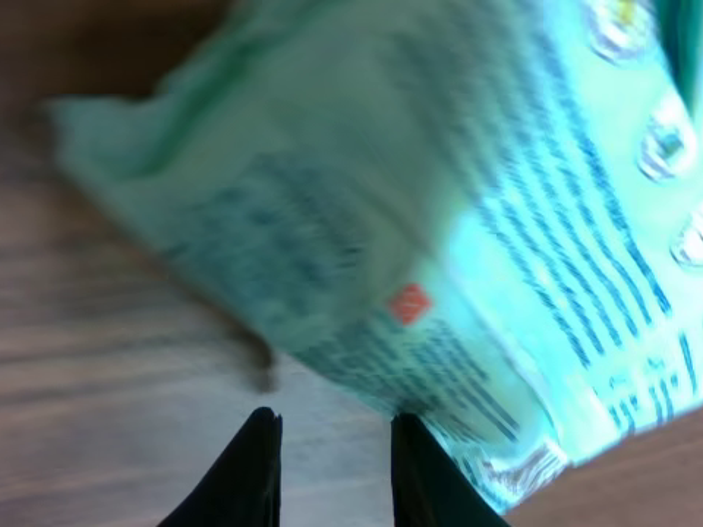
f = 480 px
From the wrist cam's viewpoint, getting the tool on the packet seen at (412, 174) means going up.
Measured from the camera, the packet seen at (412, 174) is 7.6 cm away.
With respect to the gripper tips, the lateral displacement of the packet seen at (412, 174) is 1.0 cm right.
